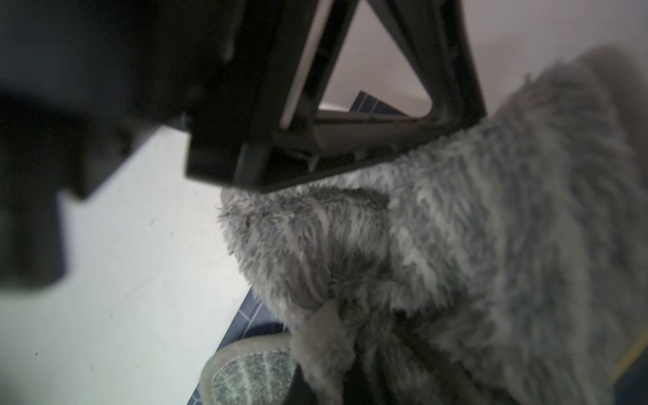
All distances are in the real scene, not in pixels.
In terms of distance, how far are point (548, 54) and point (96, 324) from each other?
0.979ft

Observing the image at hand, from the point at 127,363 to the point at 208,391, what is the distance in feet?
0.26

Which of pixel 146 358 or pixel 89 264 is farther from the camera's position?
pixel 89 264

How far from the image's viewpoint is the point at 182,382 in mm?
138

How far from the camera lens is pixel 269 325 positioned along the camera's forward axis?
116 millimetres

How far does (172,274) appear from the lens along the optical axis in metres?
0.14

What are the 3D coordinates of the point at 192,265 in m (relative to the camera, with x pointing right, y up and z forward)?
(-0.079, -0.036, 0.137)

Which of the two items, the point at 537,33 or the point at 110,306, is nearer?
the point at 537,33

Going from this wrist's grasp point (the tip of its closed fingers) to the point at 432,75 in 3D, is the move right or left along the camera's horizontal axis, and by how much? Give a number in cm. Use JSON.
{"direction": "right", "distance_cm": 3.2}

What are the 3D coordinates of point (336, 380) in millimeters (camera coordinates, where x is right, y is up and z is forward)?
(4, -45, 62)

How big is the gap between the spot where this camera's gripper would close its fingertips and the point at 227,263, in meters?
0.07

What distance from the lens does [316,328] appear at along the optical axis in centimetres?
7.2

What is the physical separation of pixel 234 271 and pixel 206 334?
4.1cm

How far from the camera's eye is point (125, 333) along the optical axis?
0.16 meters

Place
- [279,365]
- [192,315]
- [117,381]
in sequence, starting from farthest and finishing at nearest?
[117,381] > [192,315] > [279,365]

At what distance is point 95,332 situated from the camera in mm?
171

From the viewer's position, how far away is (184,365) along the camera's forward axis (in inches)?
5.41

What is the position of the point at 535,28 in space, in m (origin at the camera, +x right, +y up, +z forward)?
(0.077, 0.058, 0.082)

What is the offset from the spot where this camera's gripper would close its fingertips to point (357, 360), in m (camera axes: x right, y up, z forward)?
(0.009, 0.008, -0.030)

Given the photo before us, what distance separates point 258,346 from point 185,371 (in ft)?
0.21

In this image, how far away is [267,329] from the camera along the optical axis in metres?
0.12

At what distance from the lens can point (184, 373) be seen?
0.14 m

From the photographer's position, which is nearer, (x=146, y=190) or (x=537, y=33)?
(x=537, y=33)

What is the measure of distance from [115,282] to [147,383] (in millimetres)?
68

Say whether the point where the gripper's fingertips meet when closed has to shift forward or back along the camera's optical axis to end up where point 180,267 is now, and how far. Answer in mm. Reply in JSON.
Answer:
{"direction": "forward", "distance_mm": 45}

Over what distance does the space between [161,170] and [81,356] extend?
156 mm

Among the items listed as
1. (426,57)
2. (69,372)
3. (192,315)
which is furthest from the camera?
(69,372)
